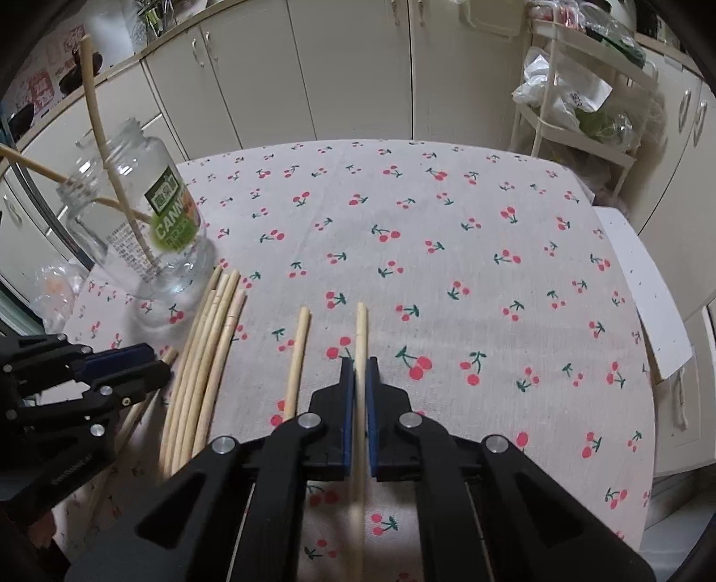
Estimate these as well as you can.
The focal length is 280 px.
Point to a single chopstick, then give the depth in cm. [297, 358], 13.5 centimeters
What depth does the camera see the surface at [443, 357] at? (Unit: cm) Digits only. 12.7
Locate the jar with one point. [129, 235]
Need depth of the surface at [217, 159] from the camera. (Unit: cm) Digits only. 26.6
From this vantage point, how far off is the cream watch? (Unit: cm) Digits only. Not in view
